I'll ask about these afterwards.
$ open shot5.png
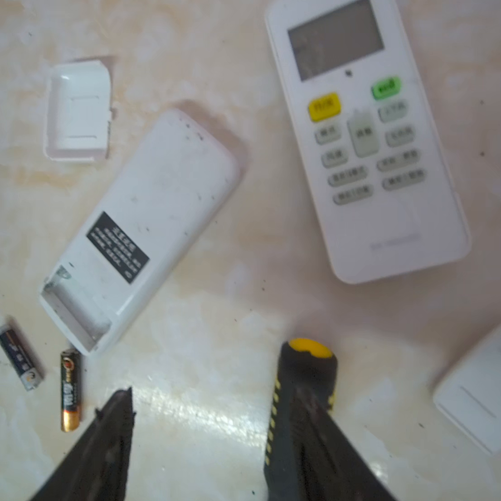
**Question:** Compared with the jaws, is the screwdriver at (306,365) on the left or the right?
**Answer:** right

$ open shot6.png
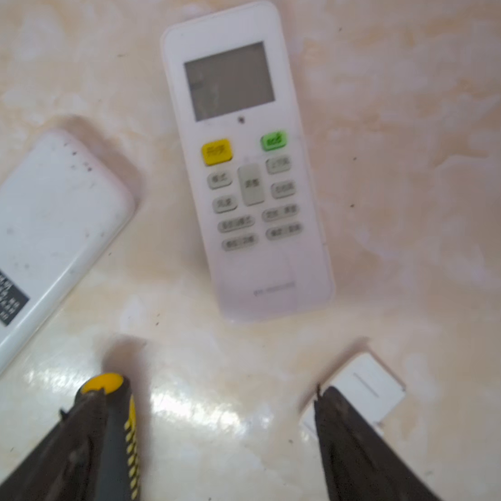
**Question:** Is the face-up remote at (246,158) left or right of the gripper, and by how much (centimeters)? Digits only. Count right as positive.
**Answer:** 2.0

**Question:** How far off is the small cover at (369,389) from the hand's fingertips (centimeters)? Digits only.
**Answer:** 10.5

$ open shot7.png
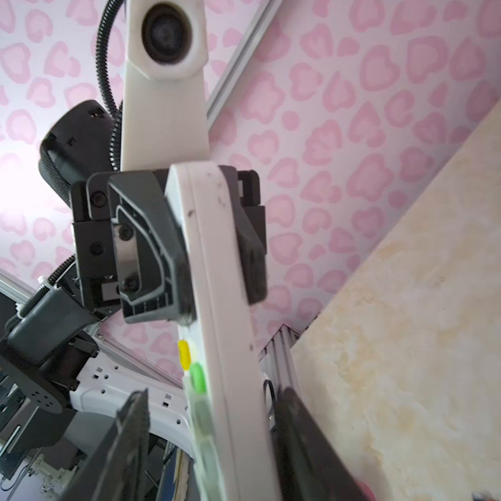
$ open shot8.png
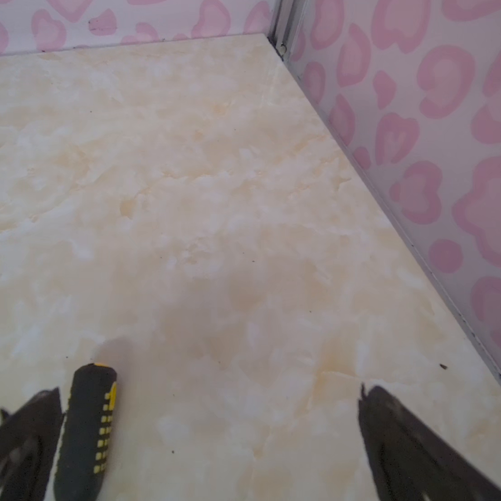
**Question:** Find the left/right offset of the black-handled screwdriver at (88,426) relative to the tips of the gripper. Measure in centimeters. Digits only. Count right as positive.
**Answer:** -6.8

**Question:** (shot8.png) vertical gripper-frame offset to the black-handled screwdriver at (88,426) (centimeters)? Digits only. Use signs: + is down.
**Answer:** 8.7

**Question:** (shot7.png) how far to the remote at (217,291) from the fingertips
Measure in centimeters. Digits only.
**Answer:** 4.0

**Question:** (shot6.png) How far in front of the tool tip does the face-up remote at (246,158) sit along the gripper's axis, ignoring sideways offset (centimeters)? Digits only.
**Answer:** 7.5

